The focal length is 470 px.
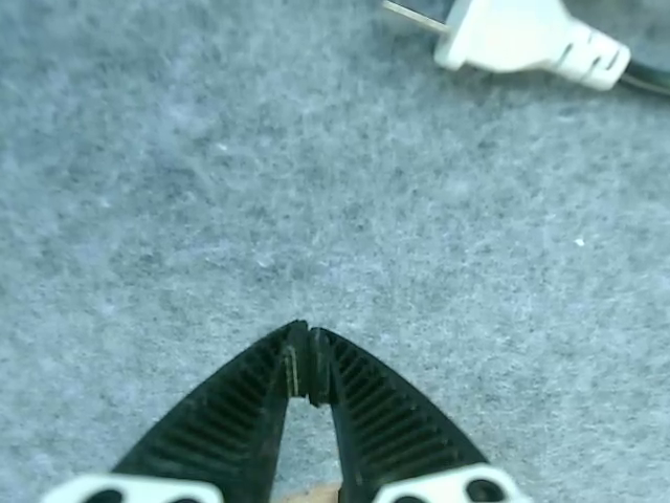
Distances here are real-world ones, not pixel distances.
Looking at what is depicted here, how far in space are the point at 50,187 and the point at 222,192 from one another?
4.3 cm

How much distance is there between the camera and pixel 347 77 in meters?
0.107

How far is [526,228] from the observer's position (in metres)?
0.123

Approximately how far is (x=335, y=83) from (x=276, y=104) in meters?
0.014

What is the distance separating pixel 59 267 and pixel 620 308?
0.516 ft

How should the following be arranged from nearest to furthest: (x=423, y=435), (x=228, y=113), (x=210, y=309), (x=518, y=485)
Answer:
1. (x=423, y=435)
2. (x=228, y=113)
3. (x=210, y=309)
4. (x=518, y=485)

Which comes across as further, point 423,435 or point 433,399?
point 433,399

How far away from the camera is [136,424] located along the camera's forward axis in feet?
0.518

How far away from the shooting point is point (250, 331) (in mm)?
140

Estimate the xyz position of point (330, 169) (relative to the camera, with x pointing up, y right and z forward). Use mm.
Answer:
(21, -4, 116)

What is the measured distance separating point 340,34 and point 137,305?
0.302 ft

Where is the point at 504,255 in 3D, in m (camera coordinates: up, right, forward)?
(-0.001, 0.042, 0.127)

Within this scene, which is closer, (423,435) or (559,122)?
(423,435)

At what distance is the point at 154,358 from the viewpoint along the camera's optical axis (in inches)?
5.71

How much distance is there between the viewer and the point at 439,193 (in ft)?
0.391

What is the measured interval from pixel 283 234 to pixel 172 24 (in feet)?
0.177

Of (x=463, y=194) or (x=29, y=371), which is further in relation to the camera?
(x=29, y=371)

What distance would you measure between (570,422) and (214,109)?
14.3cm

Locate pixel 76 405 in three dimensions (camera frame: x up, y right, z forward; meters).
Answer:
(-0.050, -0.088, 0.154)

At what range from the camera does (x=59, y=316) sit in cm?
13.8

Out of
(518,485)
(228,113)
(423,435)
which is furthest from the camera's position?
(518,485)

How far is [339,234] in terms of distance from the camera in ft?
0.408

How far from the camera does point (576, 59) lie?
0.097 metres
